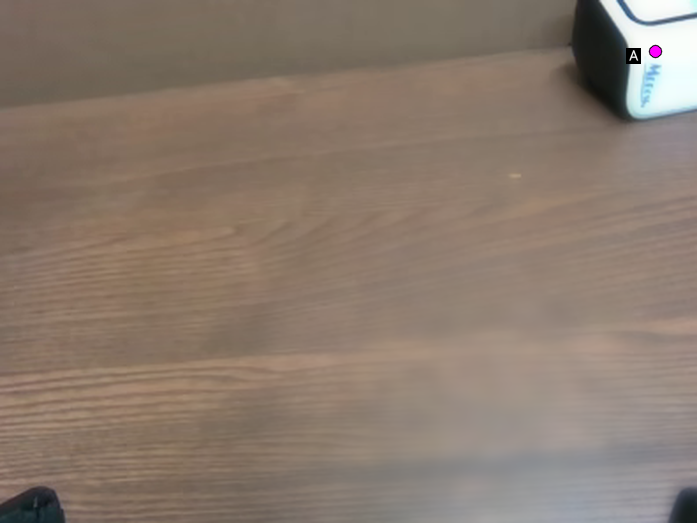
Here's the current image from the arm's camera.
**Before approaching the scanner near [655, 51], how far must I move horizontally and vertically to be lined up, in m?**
About 0.220 meters to the right and 0.065 meters up.

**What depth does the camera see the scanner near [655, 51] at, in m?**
About 0.413 meters.

